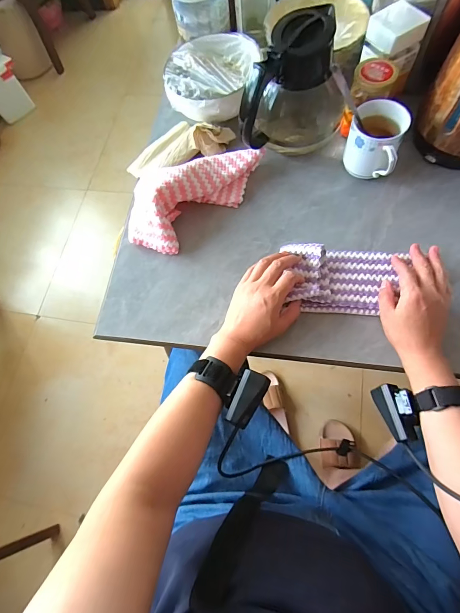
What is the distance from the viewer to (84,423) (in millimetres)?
1072

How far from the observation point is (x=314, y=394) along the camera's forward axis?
1.019m

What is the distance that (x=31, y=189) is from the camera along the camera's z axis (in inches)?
56.59

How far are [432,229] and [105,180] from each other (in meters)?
1.391

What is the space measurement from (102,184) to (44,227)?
319mm

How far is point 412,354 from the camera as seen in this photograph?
1.321 feet

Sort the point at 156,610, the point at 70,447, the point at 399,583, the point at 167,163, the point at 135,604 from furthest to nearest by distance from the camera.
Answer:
the point at 70,447
the point at 167,163
the point at 399,583
the point at 156,610
the point at 135,604

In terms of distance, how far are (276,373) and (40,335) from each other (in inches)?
34.23

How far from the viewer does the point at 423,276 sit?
43.2cm

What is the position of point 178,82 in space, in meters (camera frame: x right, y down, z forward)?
(-0.089, -0.385, 0.557)

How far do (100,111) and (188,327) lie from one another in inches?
62.45

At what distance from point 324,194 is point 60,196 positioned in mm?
1272

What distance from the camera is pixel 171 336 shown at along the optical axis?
49.2 cm

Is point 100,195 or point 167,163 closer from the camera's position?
point 167,163

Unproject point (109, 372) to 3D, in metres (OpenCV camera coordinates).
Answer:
(-0.411, 0.227, 1.105)

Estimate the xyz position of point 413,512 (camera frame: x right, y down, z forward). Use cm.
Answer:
(25.1, 28.4, 44.4)

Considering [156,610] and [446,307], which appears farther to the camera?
[446,307]

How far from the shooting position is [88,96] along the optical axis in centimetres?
165.9

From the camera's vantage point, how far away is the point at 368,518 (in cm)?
44.2

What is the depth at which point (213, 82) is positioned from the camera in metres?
0.559

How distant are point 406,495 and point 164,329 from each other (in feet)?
1.378

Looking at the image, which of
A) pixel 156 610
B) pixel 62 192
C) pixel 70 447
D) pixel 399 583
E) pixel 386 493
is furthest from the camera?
pixel 62 192
